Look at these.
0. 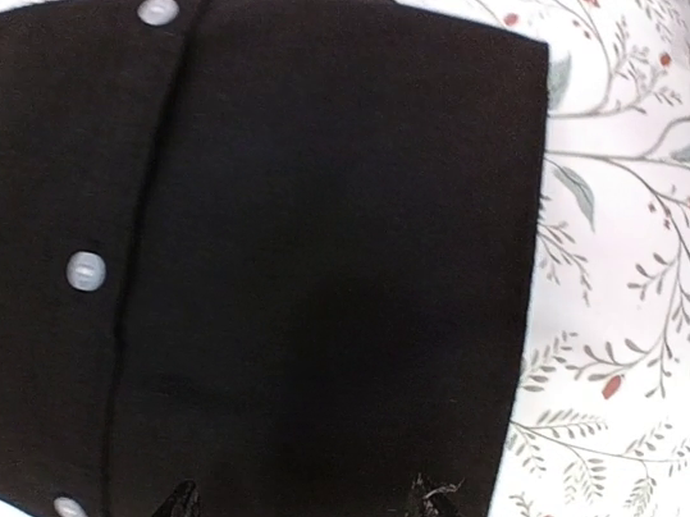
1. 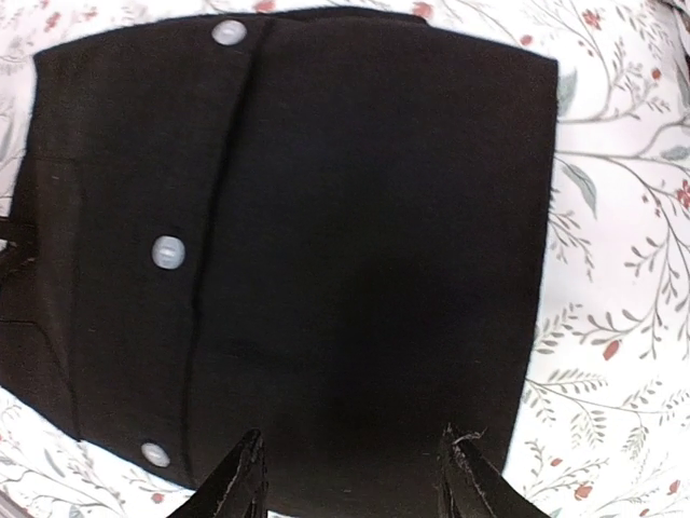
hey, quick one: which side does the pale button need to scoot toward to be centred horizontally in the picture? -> right
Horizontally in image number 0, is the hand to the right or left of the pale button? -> right
